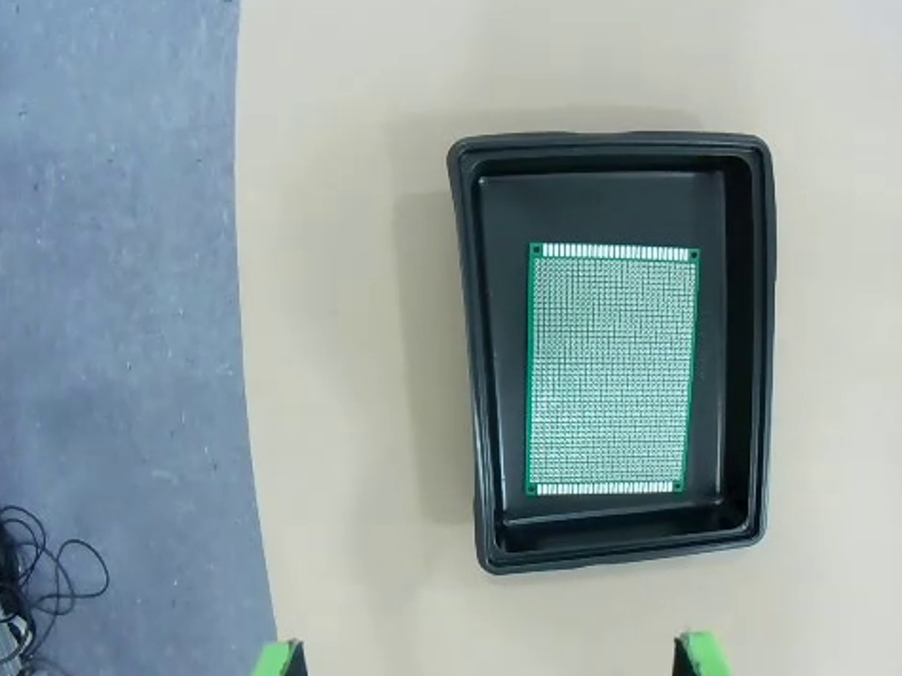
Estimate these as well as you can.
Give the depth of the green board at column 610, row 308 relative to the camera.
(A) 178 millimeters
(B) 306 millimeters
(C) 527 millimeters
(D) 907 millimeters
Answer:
(B)
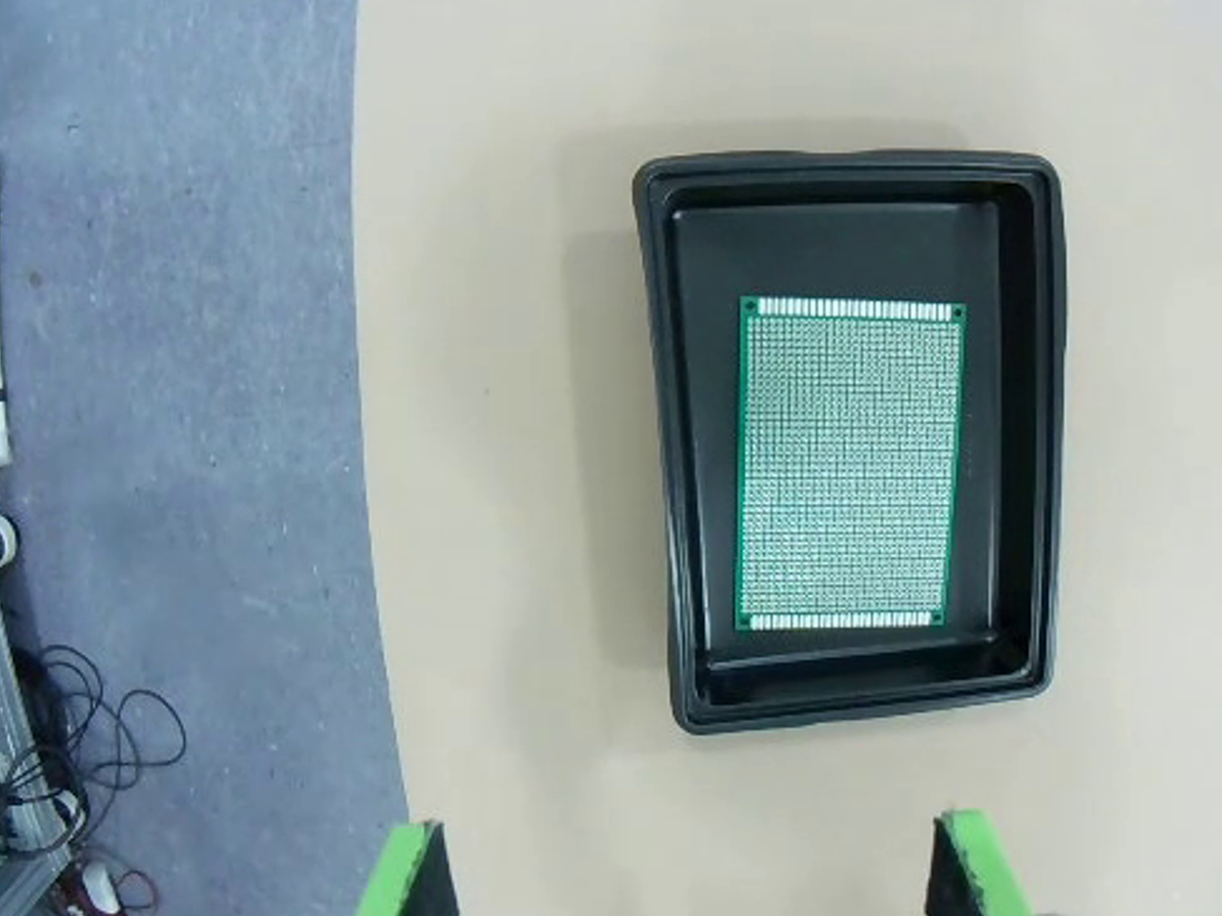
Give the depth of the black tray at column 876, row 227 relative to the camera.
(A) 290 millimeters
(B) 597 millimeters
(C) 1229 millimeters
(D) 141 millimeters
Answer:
(A)
